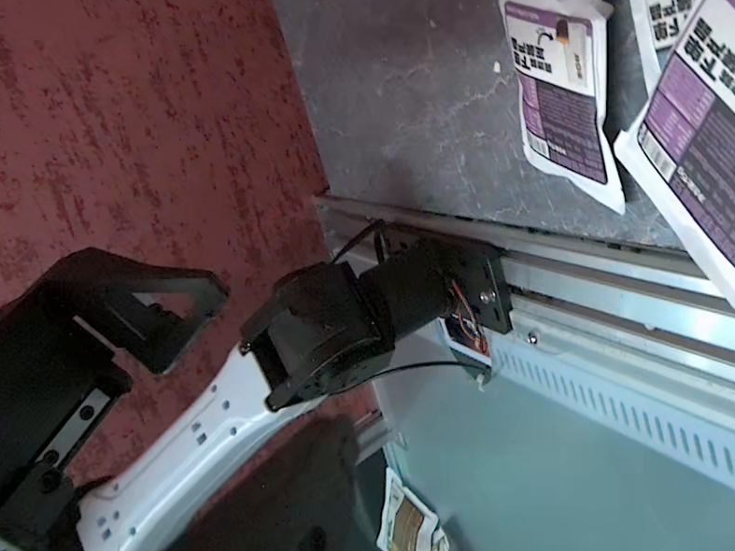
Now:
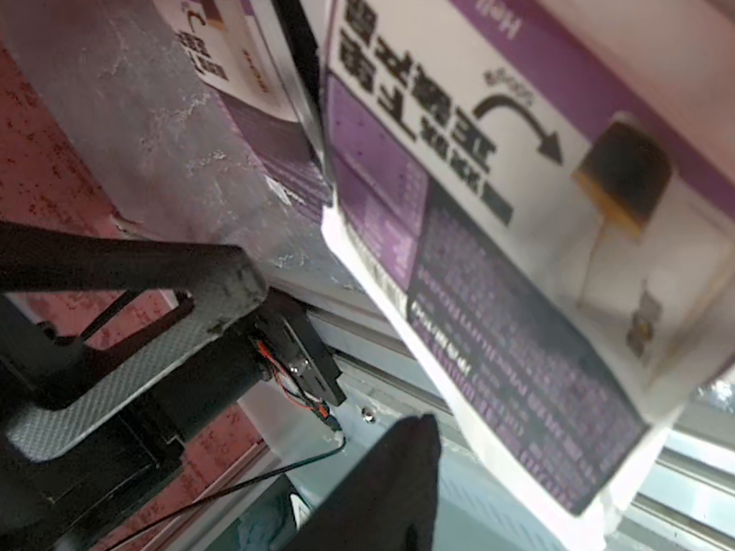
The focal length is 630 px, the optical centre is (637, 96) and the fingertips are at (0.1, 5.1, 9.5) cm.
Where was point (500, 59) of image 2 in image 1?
out of view
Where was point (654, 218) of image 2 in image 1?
out of view
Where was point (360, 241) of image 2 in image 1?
[652, 140]
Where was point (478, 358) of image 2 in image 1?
[713, 190]
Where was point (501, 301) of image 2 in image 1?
out of view
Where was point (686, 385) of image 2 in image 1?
out of view
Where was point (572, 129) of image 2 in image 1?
out of view
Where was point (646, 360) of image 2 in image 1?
out of view
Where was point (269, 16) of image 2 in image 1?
[601, 37]
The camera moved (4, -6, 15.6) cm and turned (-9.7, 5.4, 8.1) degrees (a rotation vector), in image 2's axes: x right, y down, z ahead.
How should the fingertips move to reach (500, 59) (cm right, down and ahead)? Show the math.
In image 1: out of view, so can't triangulate
Estimated depth: about 8.5 cm
Right of the camera = (x - centre x) * depth / focal length = (500 - 637) * 8.5 / 630 = -1.8 cm
Down from the camera = (y - centre y) * depth / focal length = (59 - 96) * 8.5 / 630 = -0.5 cm
From the fingertips = (right, down, depth) - fingertips = (-1.8, -0.5, 8.5) - (0.1, 5.1, 9.5) = (-1.9, -5.6, -1.0) cm
Between the fingers? no
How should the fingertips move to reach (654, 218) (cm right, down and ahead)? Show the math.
In image 1: out of view, so can't triangulate
Estimated depth: about 7.8 cm
Right of the camera = (x - centre x) * depth / focal length = (654 - 637) * 7.8 / 630 = 0.2 cm
Down from the camera = (y - centre y) * depth / focal length = (218 - 96) * 7.8 / 630 = 1.5 cm
From the fingertips = (right, down, depth) - fingertips = (0.2, 1.5, 7.8) - (0.1, 5.1, 9.5) = (0.1, -3.6, -1.7) cm
Between the fingers? no
